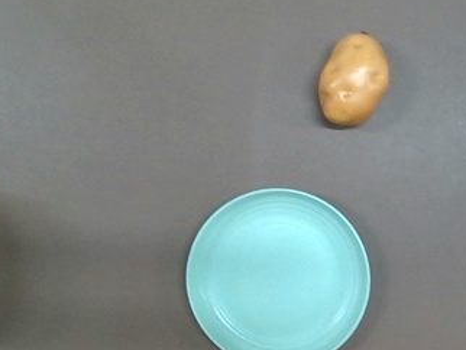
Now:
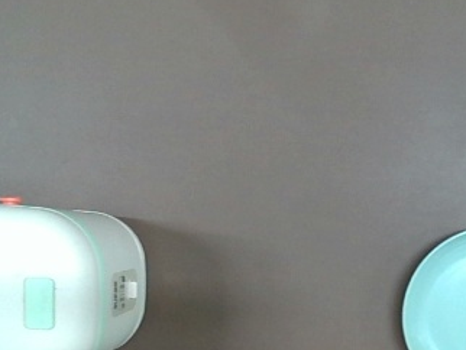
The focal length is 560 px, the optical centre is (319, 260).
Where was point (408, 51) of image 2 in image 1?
[194, 1]
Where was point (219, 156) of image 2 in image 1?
[1, 111]
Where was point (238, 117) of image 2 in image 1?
[19, 70]
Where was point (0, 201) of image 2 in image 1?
out of view
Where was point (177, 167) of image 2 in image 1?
out of view
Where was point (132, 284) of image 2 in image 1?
out of view
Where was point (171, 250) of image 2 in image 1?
out of view
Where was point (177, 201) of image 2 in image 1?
out of view
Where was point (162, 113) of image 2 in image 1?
out of view
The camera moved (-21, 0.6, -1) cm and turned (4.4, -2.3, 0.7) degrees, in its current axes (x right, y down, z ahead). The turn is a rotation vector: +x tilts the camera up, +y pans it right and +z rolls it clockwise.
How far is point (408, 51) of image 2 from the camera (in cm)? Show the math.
Same point in image 1: (194, 1)
Lens distortion: small
Without the rotation = (194, 1) rotated by (-4.4, 2.3, -0.7) degrees = (218, 55)
Parallax in x = 218 - 408 = -190 px
Pixels from centre = 218 - 319 = -101 px
Depth = (focal length · move right - pixels from centre · move ahead) / parallax = (560 · (-21) - (-101) · (-1)) / (-190) = (-11760 - 101) / (-190) = -11861 / (-190) = 62.4 cm
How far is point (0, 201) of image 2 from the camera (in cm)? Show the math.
Same point in image 1: out of view, so can't triangulate
Depth ≈ 50.2 cm
